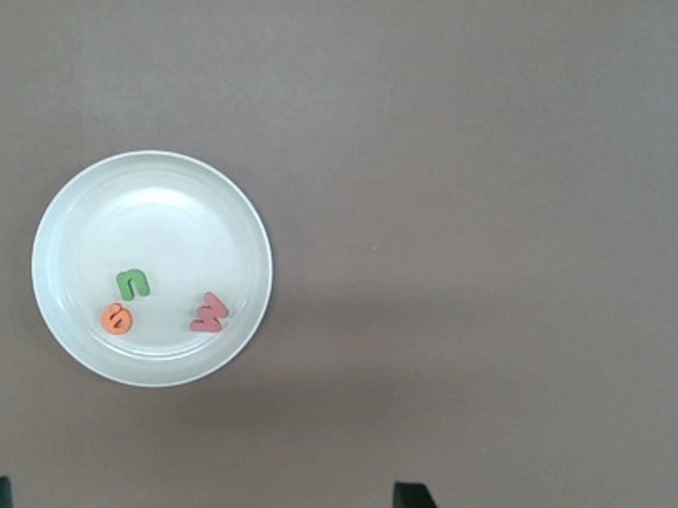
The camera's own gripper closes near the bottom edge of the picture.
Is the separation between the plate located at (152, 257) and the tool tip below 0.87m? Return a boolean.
true
